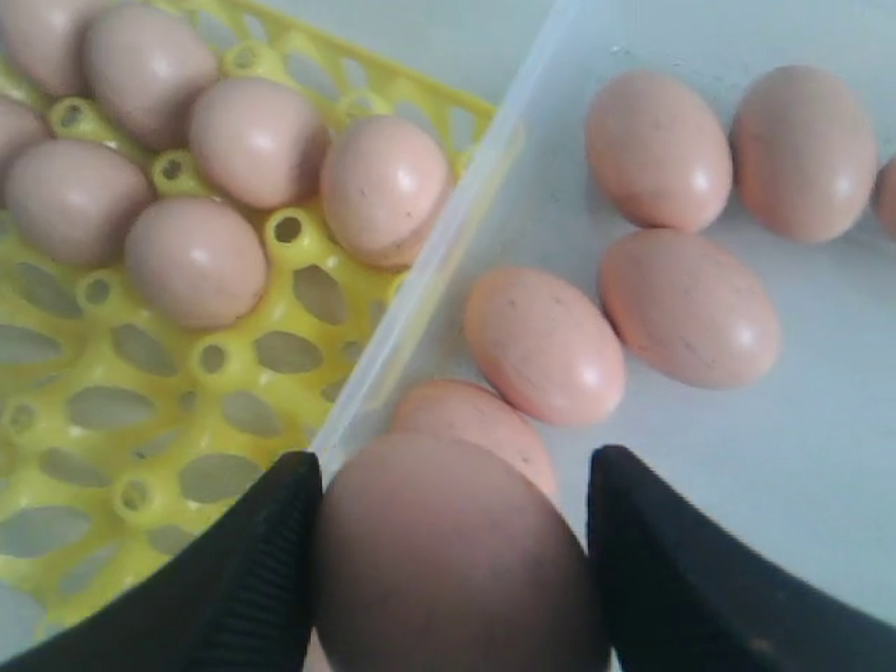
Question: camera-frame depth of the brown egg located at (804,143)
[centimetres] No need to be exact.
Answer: About 21 centimetres

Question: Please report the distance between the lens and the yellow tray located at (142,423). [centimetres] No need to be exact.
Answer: About 25 centimetres

